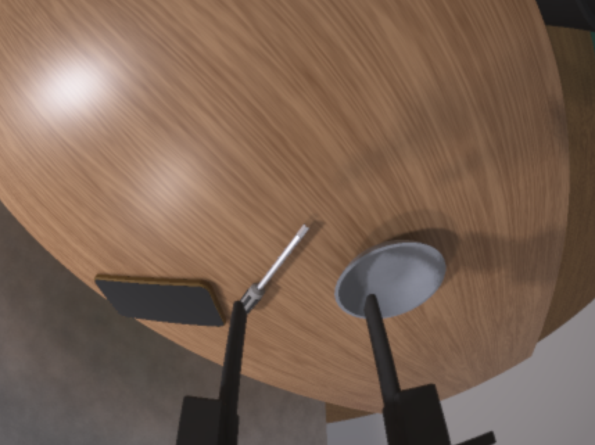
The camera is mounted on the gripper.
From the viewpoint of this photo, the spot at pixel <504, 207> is 17.3 centimeters away.
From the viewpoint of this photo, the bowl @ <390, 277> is 21.3 centimeters away.
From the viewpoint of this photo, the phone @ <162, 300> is 23.0 centimeters away.
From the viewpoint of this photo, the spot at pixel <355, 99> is 13.2 centimeters away.
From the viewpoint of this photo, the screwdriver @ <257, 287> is 21.2 centimeters away.
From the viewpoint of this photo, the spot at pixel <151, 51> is 11.0 centimeters away.
